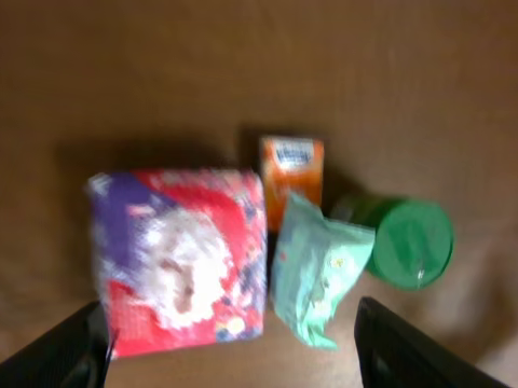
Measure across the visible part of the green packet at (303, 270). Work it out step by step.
Real size ≈ 6.2 cm
Endpoints: (273, 259), (350, 287)
Size in the image = √((350 - 273)² + (287 - 259)²) = 82 px
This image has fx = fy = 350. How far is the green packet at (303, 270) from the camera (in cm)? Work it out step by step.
Distance from the camera = focal length · real size / size in the image = 350 · 6.2 / 82 = 26.5 cm
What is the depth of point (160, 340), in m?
0.25
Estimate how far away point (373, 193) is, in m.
0.33
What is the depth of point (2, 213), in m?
0.28
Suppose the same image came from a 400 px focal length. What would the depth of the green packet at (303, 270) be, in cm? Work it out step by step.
Distance from the camera = focal length · real size / size in the image = 400 · 6.2 / 82 = 30.2 cm
